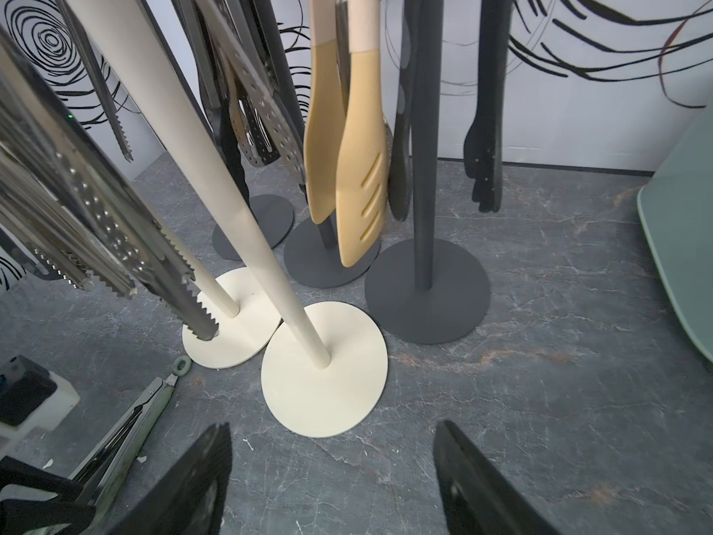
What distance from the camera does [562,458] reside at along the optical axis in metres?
0.253

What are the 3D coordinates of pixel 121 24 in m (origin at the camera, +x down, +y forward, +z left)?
(-0.077, 0.095, 0.081)

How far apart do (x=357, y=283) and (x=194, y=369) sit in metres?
0.220

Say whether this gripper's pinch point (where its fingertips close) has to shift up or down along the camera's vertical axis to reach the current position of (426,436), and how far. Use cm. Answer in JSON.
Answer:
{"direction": "down", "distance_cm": 9.0}

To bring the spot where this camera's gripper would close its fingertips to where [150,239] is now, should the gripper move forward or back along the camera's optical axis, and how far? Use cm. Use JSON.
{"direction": "forward", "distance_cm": 3.3}

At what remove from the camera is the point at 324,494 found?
256 mm

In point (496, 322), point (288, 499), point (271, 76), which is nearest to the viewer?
point (271, 76)

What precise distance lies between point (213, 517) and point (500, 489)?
74mm

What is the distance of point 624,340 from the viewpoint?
30.1 cm

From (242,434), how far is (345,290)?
184 mm

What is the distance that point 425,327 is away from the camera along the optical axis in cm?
33.2

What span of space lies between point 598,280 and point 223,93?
39.6cm

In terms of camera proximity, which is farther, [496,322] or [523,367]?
[496,322]

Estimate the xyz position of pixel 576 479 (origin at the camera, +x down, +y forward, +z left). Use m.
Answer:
(0.151, 0.245, -0.167)

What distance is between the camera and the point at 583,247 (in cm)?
36.6

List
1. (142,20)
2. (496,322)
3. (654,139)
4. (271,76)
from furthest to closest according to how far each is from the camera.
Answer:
1. (654,139)
2. (496,322)
3. (271,76)
4. (142,20)

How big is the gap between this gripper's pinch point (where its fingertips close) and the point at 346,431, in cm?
21.0

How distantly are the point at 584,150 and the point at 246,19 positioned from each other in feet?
1.564

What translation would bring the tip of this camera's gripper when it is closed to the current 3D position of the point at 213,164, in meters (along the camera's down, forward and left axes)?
(-0.096, 0.042, 0.060)

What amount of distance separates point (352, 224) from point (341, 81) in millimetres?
72

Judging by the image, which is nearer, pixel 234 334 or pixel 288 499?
pixel 288 499

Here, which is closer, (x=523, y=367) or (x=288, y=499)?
(x=288, y=499)

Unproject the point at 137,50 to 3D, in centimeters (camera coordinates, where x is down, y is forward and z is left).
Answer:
(-7.3, 10.1, 7.9)

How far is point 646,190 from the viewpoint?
35.6cm

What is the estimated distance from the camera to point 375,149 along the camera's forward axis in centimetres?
14.2

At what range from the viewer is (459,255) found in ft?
1.247

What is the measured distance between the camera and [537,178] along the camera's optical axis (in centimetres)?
44.3
